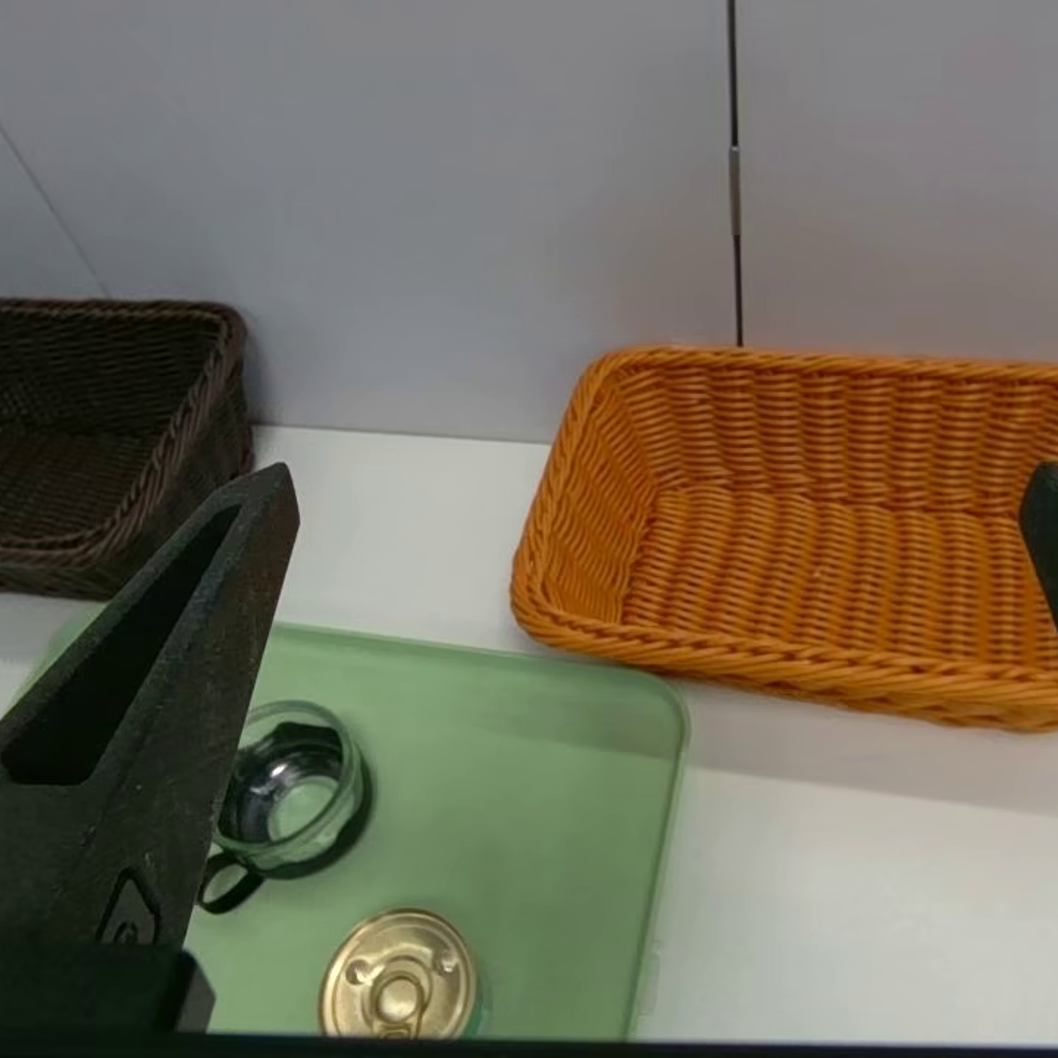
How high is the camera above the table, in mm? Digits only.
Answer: 434
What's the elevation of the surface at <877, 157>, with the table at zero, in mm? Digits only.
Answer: 202
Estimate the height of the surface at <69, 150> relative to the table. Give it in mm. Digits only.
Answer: 212
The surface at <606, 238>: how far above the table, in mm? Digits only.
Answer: 158
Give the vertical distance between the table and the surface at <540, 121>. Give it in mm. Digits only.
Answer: 223
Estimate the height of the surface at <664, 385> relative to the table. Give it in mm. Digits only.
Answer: 71
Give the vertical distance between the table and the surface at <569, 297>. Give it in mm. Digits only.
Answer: 119
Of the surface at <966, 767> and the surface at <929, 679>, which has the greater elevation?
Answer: surface at <929, 679>
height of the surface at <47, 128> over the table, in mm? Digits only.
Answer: 226
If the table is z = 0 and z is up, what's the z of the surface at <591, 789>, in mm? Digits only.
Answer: 0
